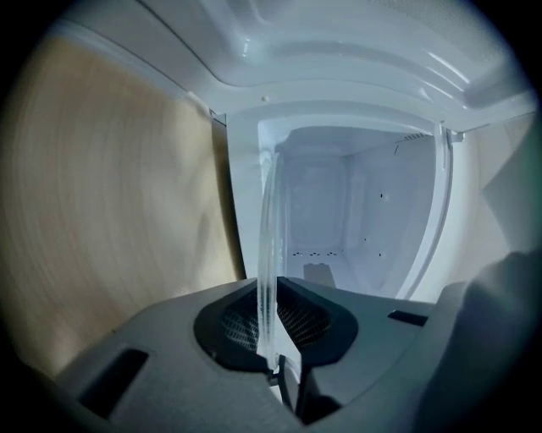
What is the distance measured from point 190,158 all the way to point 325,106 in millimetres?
106

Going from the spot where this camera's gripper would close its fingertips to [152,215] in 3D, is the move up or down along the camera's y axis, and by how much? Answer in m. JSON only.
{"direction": "up", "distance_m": 0.053}

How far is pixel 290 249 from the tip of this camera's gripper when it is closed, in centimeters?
29.4

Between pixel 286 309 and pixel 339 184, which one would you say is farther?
pixel 339 184

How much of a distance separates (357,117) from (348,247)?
33.6 centimetres

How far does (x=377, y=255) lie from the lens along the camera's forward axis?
7.95 inches

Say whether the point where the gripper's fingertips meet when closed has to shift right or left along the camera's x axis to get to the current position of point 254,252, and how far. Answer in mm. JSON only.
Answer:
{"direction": "left", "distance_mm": 24}

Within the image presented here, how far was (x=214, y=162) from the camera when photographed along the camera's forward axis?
0.11 meters

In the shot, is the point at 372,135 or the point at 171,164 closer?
the point at 171,164

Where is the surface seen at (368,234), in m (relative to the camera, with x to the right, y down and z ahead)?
(0.221, 0.045, 0.245)

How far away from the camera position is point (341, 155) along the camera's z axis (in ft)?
0.93

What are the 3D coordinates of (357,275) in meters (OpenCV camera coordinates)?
(0.203, 0.141, 0.248)

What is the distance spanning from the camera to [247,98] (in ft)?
0.21

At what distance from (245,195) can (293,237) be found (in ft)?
1.02

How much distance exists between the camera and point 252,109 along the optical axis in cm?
7.8

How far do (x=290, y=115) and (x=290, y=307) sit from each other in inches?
5.61

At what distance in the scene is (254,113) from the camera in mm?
81

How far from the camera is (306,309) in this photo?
0.07 m

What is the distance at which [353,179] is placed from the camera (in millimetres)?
287

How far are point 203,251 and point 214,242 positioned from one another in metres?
0.02

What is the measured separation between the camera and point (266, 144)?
0.350 ft

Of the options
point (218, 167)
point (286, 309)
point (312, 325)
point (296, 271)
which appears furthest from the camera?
point (296, 271)

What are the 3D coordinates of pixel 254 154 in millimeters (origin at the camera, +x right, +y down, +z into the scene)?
(-13, -48, 96)

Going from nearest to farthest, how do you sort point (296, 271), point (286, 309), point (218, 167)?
point (286, 309), point (218, 167), point (296, 271)

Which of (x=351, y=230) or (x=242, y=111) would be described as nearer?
(x=242, y=111)

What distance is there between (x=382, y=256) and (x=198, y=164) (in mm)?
303

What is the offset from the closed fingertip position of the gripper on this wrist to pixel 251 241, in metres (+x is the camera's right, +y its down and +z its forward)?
(-0.026, -0.028, 0.010)
